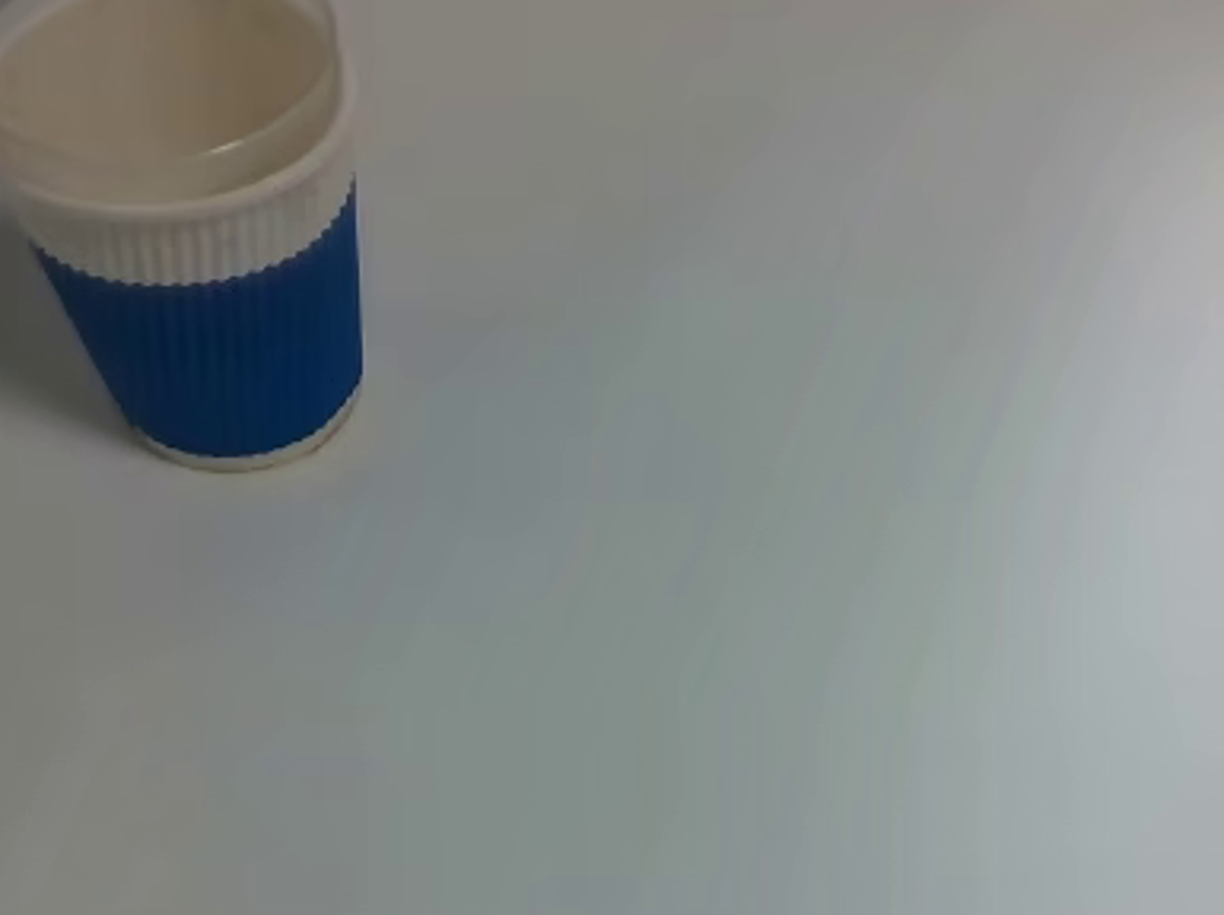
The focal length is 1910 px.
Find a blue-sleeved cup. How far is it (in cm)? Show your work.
Location: (195, 211)
Edges: (23, 229), (355, 174)
Apparent span = √((355 - 23)² + (229 - 174)²) = 337 px
Actual span ≈ 6.9 cm
Depth = focal length × actual span / apparent span = 1910 × 6.9 / 337 = 39.1 cm
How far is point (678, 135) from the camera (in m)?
0.544
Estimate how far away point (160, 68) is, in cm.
41.3
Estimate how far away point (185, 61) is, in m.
0.413
